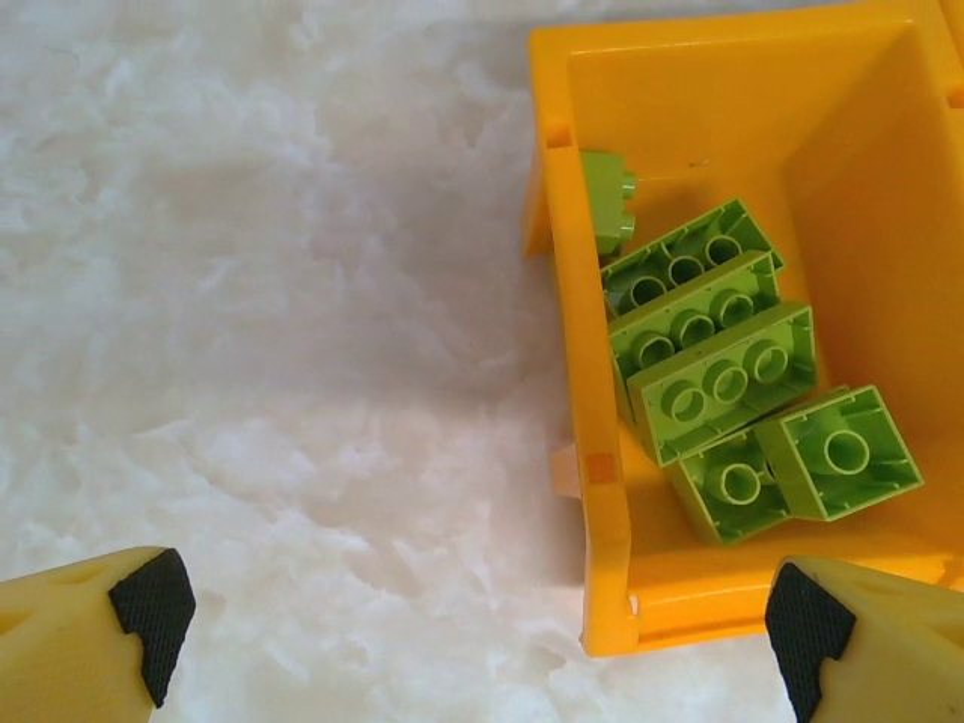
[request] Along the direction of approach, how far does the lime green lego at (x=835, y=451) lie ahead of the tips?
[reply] 8.1 cm
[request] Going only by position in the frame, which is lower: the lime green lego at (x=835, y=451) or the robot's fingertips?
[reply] the robot's fingertips
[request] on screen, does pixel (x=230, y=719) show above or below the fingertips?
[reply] below
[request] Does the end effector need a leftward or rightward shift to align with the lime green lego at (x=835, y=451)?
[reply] right
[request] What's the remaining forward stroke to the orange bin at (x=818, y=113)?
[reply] 15.2 cm
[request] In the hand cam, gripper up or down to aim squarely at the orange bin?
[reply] up
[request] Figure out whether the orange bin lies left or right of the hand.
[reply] right
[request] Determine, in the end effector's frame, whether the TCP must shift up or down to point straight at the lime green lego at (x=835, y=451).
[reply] down
